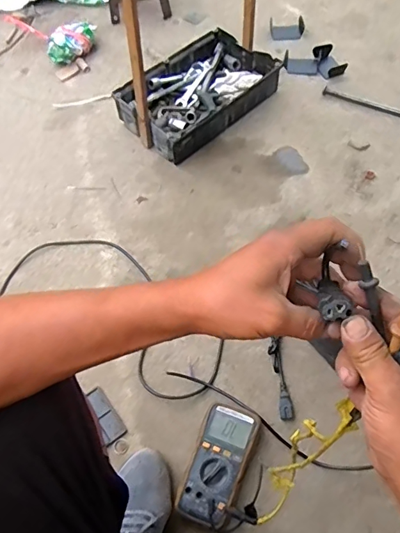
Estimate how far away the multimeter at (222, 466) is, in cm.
71.8
